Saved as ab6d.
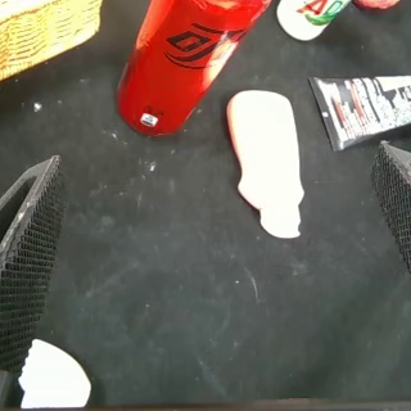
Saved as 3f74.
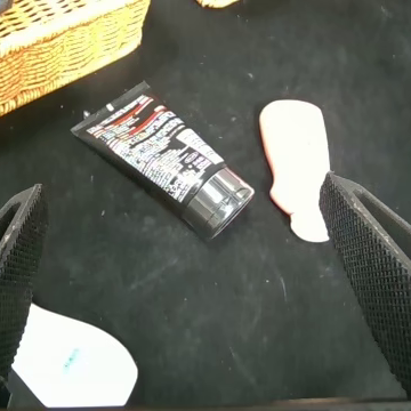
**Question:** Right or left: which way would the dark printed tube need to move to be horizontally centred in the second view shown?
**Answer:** right

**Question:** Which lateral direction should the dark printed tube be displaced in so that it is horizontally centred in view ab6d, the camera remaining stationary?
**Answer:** left

